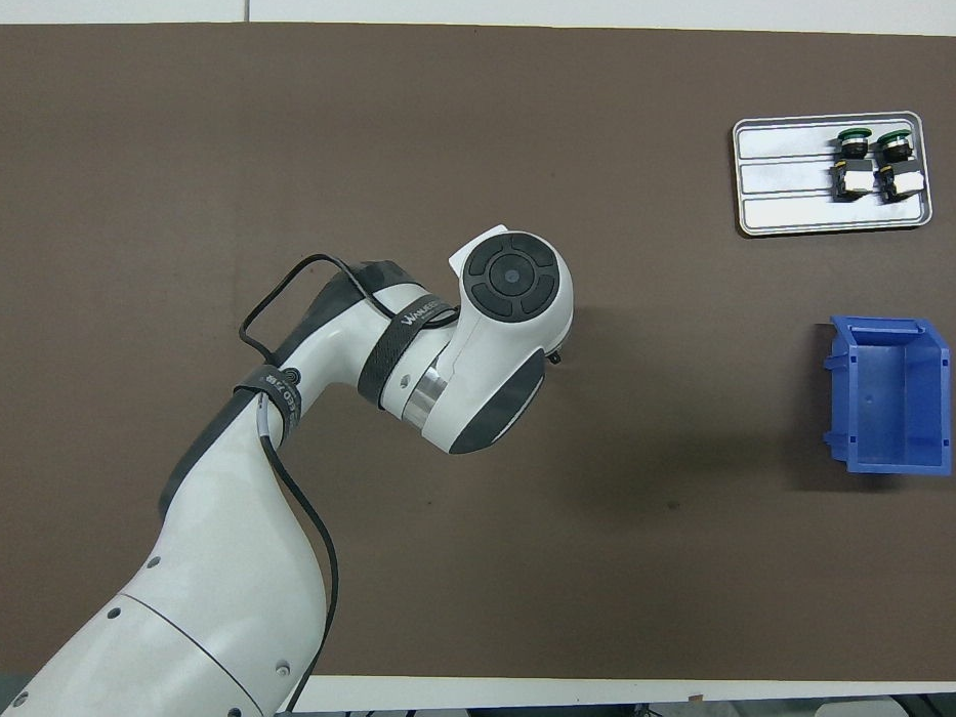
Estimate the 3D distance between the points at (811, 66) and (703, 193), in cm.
21.2
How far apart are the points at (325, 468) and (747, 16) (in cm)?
76.8
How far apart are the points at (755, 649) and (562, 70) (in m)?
0.74
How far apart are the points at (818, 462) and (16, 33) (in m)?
1.13
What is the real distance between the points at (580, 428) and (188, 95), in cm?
64.1
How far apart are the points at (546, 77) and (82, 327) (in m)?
0.65
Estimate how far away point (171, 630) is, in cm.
35.9
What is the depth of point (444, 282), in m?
0.86
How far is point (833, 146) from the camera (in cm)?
87.3
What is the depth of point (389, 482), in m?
0.84
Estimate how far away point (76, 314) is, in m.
0.85
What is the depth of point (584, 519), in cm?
83.7
